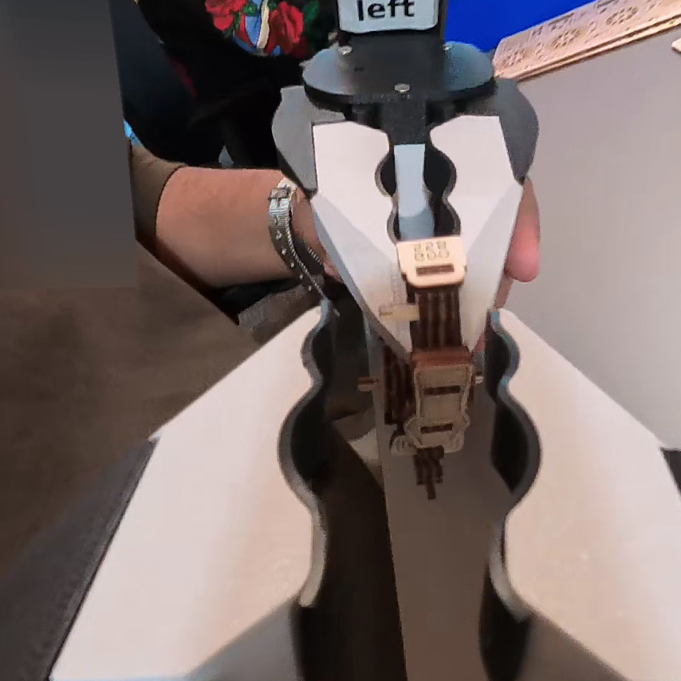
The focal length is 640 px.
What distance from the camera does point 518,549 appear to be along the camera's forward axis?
0.241ft

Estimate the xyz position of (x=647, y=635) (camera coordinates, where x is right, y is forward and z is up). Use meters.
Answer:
(0.032, 0.062, -0.031)

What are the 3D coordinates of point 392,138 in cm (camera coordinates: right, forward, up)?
(2.2, 23.9, 7.4)

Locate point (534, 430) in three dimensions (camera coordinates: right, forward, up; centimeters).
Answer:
(3.0, 9.3, -1.4)

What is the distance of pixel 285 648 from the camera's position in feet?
0.228

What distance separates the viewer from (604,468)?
0.084 m

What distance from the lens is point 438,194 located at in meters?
0.218

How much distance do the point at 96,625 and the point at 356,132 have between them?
0.605 ft

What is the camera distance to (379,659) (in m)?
0.230

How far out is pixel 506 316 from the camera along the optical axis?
12.3 centimetres

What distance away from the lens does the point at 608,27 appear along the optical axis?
47.5 centimetres

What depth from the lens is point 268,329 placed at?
16.17 inches

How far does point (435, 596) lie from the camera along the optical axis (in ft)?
0.753
